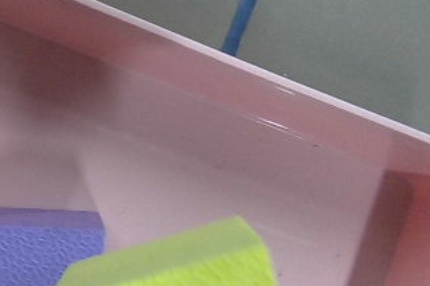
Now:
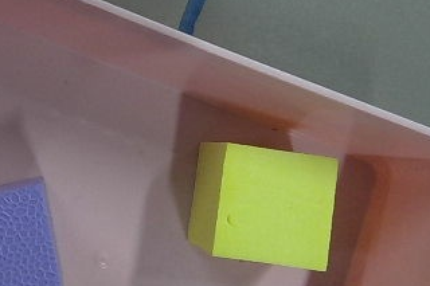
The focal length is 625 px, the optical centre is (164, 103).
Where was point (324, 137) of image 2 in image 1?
[366, 155]
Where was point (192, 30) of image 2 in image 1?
[237, 46]
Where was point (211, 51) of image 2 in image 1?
[268, 80]
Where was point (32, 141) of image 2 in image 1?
[80, 155]
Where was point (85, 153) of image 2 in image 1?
[131, 167]
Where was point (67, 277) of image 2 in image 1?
out of view
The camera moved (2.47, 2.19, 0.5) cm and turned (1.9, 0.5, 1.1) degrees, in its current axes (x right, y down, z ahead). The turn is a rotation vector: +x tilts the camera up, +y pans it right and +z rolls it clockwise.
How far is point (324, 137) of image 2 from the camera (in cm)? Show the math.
In image 1: (366, 155)
Lens distortion: small
With the camera's turn undone = (366, 155) rotated by (-1.9, -0.5, -1.1) degrees = (362, 172)
Disparity in x = 362 − 324 = 38 px
Pixels from centre = 362 − 164 = 198 px
Depth = (focal length × move right − pixels from centre × move ahead) / disparity = (625 × 2.47 − 198 × 0.5) / 38 = (1543.75 − 99) / 38 = 1444.75 / 38 = 38.0 cm
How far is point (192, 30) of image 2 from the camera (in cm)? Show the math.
In image 1: (237, 46)
Lens distortion: small
With the camera's turn undone = (237, 46) rotated by (-1.9, -0.5, -1.1) degrees = (230, 66)
Disparity in x = 230 − 192 = 38 px
Pixels from centre = 230 − 164 = 66 px
Depth = (focal length × move right − pixels from centre × move ahead) / disparity = (625 × 2.47 − 66 × 0.5) / 38 = (1543.75 − 33) / 38 = 1510.75 / 38 = 39.8 cm
